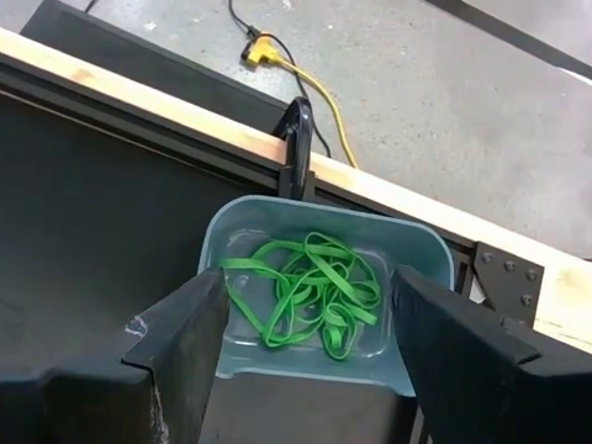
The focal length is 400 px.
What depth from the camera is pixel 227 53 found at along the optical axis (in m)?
1.263

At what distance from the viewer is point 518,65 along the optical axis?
1539 mm

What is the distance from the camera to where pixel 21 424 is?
0.033m

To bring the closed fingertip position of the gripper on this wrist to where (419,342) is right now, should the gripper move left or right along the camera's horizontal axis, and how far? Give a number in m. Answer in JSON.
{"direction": "right", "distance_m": 0.022}

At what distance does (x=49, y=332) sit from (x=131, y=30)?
120.5 centimetres

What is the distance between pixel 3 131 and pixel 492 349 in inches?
12.65

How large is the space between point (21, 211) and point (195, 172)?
121 millimetres

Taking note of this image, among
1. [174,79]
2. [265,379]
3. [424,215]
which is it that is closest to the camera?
[265,379]

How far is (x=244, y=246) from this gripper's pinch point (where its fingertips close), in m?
0.184

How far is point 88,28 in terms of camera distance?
0.644 metres

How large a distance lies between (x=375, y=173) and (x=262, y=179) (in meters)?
1.070

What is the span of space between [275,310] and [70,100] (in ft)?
0.674

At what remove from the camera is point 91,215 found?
27.3 cm

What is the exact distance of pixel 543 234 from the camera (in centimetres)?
142.7

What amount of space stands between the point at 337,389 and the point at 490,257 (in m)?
0.155

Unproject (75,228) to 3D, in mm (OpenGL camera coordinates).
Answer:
(-153, -5, -270)

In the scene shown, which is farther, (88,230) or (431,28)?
(431,28)

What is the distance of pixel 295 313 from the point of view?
0.285 m

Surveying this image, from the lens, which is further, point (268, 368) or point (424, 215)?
point (424, 215)

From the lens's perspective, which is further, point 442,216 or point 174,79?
point 174,79

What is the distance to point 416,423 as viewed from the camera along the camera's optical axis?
298mm

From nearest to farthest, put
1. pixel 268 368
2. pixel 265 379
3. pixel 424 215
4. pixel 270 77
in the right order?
pixel 268 368
pixel 265 379
pixel 424 215
pixel 270 77

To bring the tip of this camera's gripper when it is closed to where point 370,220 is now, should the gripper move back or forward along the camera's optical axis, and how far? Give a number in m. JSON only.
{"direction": "forward", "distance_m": 0.153}

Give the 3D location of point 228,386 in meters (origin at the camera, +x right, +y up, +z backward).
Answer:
(-0.048, -0.116, -0.278)

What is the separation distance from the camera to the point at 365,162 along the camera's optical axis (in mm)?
1316

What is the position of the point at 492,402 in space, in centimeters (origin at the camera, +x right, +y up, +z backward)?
(3.2, -3.0, -6.6)

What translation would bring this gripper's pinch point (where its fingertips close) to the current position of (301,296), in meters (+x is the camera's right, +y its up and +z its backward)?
(-0.002, -0.034, -0.173)
